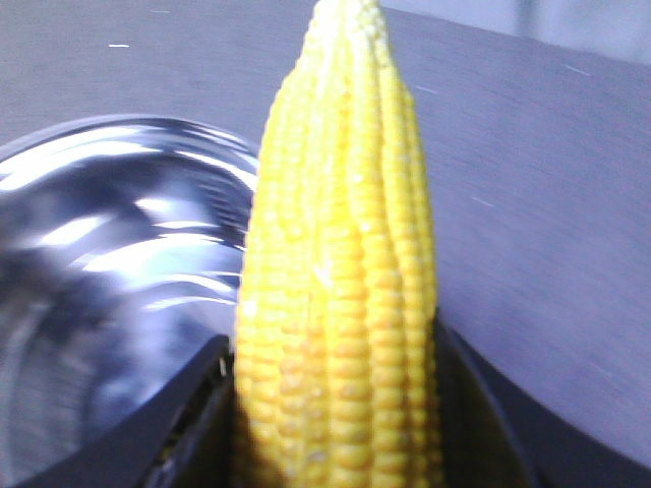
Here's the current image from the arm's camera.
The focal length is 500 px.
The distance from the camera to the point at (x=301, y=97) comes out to 109mm.
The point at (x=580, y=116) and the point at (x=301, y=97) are 388mm apart.
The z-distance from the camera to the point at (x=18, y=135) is 507mm.
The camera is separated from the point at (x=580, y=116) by 422mm.
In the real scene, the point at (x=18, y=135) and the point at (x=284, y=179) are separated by 509mm, point to point.
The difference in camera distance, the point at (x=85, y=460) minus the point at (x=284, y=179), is -36mm.
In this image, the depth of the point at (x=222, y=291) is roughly 335mm.
